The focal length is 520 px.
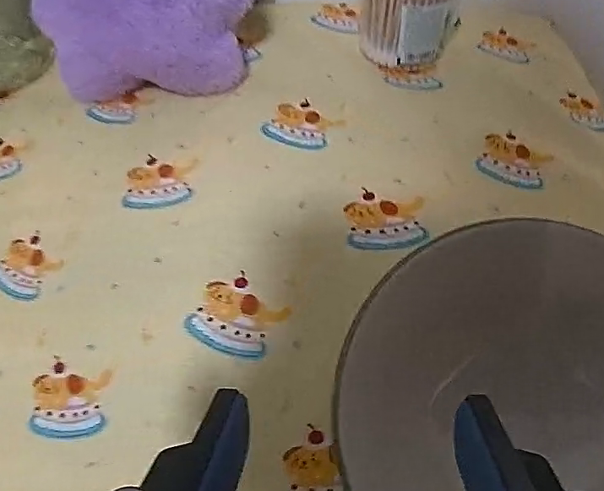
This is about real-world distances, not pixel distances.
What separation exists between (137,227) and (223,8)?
0.124 m

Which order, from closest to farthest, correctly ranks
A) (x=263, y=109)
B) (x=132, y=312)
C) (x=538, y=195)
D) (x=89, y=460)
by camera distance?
(x=89, y=460)
(x=132, y=312)
(x=538, y=195)
(x=263, y=109)

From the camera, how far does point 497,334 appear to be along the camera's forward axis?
0.155 meters

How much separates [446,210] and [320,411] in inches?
4.48

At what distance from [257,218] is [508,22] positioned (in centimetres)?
24.9

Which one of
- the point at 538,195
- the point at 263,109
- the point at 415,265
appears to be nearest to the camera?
the point at 415,265

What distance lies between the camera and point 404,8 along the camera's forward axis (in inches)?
10.54

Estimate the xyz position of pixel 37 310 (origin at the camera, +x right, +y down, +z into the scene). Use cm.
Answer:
(-12.6, 2.9, 22.3)

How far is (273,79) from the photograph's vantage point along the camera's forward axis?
11.90 inches

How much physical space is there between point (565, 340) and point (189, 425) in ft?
0.468

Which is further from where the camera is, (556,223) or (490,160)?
(490,160)

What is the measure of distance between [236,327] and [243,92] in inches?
5.84

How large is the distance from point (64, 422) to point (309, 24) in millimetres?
284

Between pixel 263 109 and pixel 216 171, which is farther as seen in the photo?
pixel 263 109

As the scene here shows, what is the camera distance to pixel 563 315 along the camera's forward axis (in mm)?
154

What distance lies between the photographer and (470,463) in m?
0.084

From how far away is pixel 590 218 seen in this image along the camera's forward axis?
0.784 ft

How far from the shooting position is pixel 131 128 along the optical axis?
28.5cm

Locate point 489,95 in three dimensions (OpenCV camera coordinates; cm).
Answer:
(11.1, -9.2, 29.0)

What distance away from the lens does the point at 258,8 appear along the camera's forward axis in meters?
0.349

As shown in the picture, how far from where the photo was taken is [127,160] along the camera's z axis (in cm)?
27.0

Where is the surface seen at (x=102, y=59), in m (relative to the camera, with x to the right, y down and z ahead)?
(-0.114, -0.105, 0.267)
